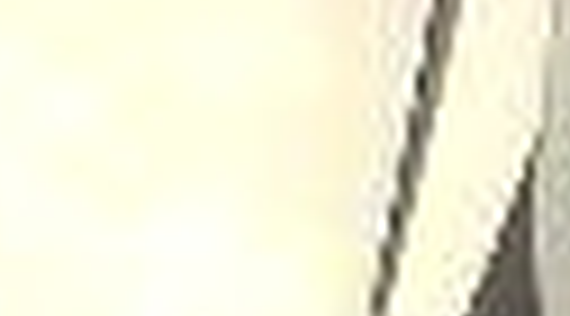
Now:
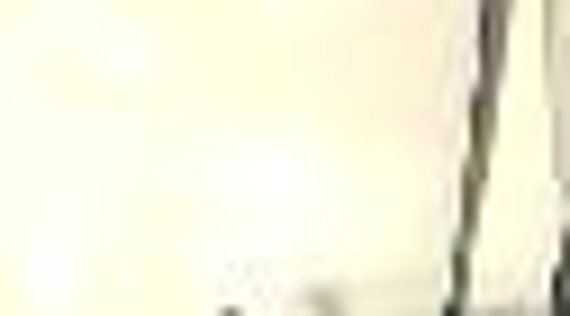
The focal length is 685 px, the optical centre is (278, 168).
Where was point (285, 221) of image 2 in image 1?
[200, 289]
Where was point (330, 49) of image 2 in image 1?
[274, 147]
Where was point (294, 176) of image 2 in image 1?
[225, 254]
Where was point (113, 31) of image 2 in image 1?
[81, 106]
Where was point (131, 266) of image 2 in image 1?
out of view
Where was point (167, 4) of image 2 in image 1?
[135, 89]
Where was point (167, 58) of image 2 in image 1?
[127, 136]
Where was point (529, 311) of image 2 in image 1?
out of view
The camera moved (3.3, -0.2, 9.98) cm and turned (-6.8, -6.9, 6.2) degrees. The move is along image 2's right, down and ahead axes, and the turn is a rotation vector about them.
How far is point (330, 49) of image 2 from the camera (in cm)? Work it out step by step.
In image 1: (274, 147)
Lens distortion: small
With the camera's turn undone = (274, 147) rotated by (6.8, 6.9, -6.2) degrees = (350, 61)
Disparity in x = 350 − 330 = 20 px
Pixels from centre = 350 − 278 = 72 px
Depth = (focal length × move right − pixels from centre × move ahead) / disparity = (685 × 3.3 − 72 × 9.98) / 20 = (2260.5 − 718.56) / 20 = 1541.94 / 20 = 77.1 cm
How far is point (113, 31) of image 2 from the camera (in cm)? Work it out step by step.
In image 1: (81, 106)
Lens distortion: small
With the camera's turn undone = (81, 106) rotated by (6.8, 6.9, -6.2) degrees = (155, 43)
Disparity in x = 155 − 113 = 42 px
Pixels from centre = 155 − 278 = -123 px
Depth = (focal length × move right − pixels from centre × move ahead) / disparity = (685 × 3.3 − (-123) × 9.98) / 42 = (2260.5 − (-1227.54)) / 42 = 3488.04 / 42 = 83.0 cm
